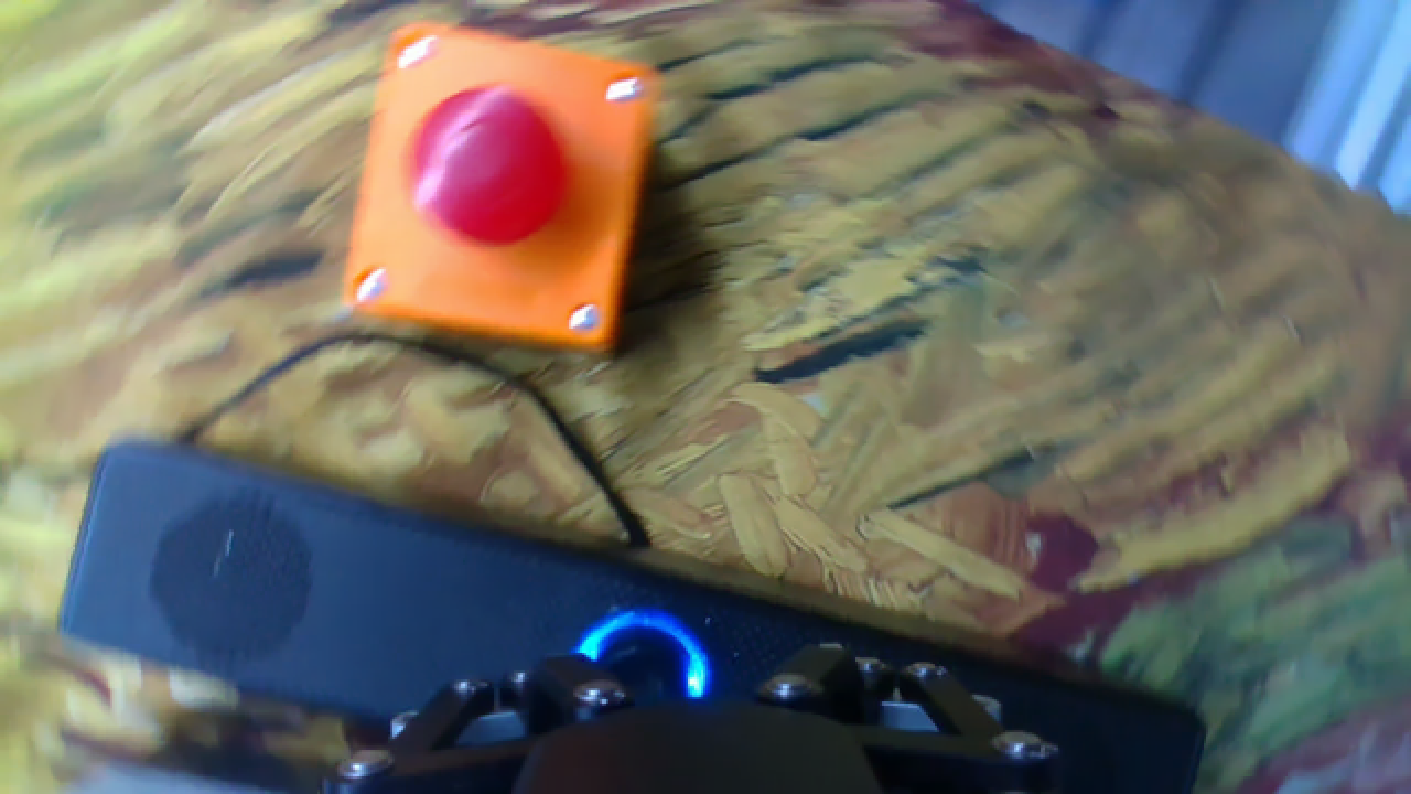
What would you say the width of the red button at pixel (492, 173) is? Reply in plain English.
About 38 millimetres.
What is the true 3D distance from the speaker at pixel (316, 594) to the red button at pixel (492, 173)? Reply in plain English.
approx 127 millimetres
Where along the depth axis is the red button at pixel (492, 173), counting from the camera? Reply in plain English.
250 millimetres from the camera.
